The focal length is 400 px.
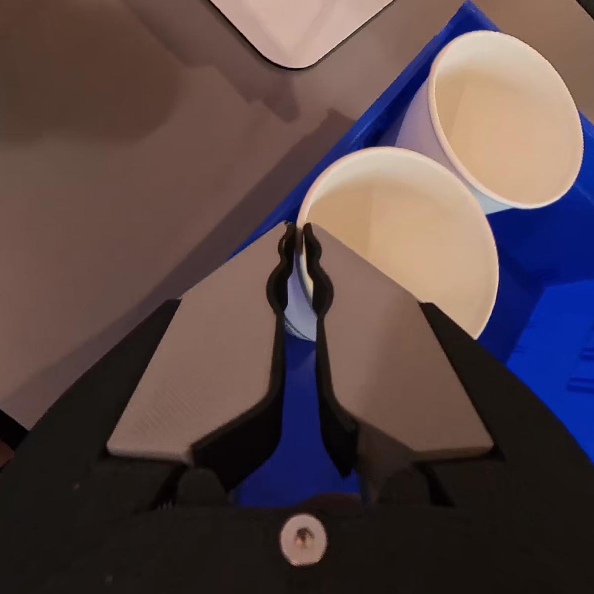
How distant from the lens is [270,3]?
274mm

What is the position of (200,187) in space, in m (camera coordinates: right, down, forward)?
(-0.061, -0.071, 0.248)

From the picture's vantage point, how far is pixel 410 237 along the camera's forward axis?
0.177 m

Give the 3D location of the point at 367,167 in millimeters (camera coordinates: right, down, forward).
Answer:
(29, -54, 159)

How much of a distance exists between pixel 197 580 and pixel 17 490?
0.105 feet

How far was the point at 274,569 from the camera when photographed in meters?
0.050

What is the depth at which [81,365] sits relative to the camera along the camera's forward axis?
0.219 m

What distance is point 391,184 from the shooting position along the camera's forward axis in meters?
0.167

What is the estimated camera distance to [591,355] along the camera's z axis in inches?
9.85

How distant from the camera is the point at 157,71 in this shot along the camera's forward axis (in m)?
0.247

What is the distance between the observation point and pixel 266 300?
0.315 feet

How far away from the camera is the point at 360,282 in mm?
102

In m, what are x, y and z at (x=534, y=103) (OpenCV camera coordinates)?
(0.121, -0.100, 0.194)

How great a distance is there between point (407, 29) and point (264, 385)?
350mm

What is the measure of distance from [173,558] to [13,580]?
2.0cm

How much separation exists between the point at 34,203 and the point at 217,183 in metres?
0.102
